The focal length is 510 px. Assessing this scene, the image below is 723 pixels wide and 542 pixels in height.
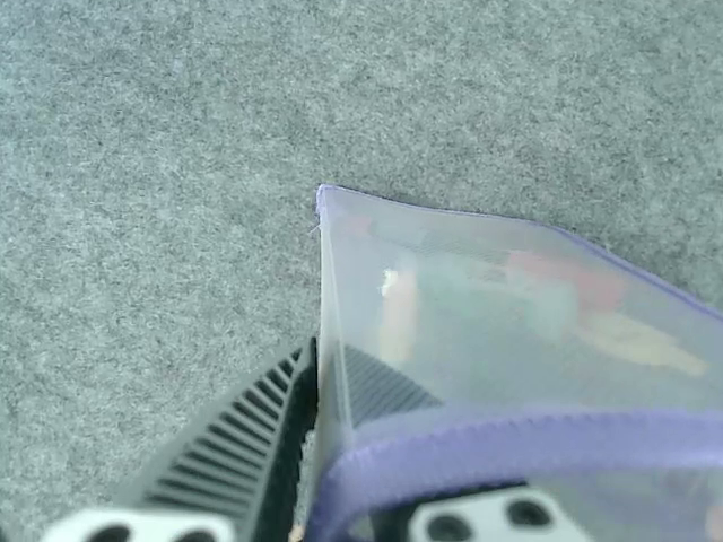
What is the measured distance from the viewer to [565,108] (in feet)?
0.943

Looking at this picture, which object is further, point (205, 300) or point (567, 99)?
point (567, 99)

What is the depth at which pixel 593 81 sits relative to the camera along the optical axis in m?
0.290

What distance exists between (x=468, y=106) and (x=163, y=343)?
0.206 m

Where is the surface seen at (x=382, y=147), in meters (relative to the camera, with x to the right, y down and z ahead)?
(0.012, -0.067, 0.278)

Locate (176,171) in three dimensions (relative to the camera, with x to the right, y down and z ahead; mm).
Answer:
(-96, -52, 268)

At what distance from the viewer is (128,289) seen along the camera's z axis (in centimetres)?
26.1

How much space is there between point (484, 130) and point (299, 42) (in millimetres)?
112

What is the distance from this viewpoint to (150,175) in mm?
267

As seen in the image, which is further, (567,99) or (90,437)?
(567,99)

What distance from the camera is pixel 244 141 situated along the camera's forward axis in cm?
27.2

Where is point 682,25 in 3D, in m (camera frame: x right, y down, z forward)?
(0.190, -0.144, 0.298)

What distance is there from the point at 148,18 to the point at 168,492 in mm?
271

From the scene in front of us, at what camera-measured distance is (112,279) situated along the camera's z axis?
10.27 inches

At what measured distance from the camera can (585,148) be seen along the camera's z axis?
0.286 m

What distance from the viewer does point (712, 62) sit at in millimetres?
297

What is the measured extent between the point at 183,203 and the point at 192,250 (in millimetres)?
25

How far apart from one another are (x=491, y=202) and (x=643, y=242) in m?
0.087

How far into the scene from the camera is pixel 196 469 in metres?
0.085

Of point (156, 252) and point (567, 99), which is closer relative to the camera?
point (156, 252)

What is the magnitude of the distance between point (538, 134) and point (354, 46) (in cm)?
11.3
